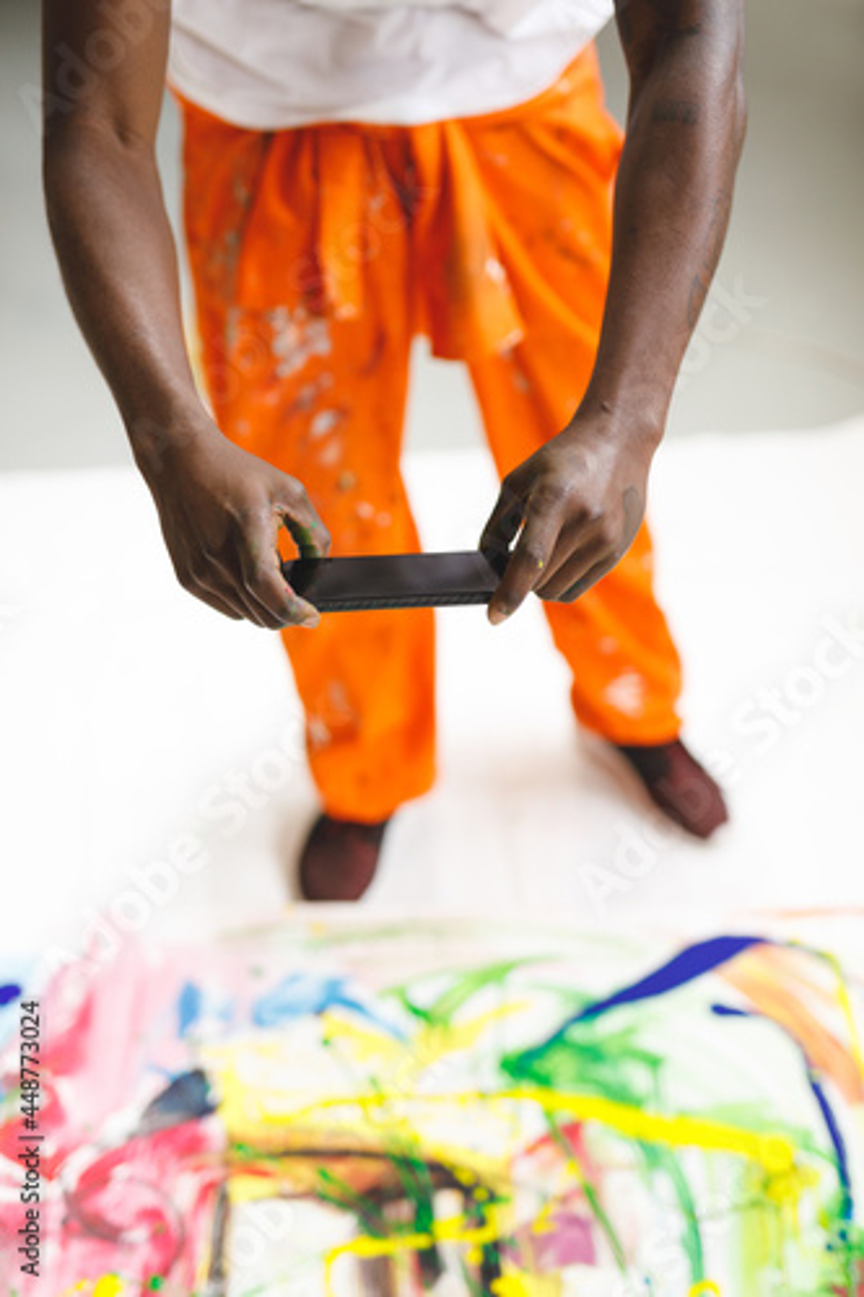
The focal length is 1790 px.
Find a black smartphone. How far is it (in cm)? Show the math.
Position in the image: (395, 579)
Opposite edges: (289, 584), (502, 574)
Size in pixels = √((502 − 289)² + (584 − 574)²) = 213 px
True size ≈ 15.9 cm
Depth = focal length × true size / size in pixels = 1790 × 15.9 / 213 = 133.6 cm
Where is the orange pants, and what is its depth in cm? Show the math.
Position in the image: (346, 356)
Opposite edges: (382, 128), (429, 787)
Size in pixels = √((429 − 382)² + (787 − 128)²) = 661 px
True size ≈ 59.4 cm
Depth = focal length × true size / size in pixels = 1790 × 59.4 / 661 = 160.9 cm
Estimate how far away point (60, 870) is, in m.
1.83
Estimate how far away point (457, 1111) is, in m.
1.59
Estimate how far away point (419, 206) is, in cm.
155.6
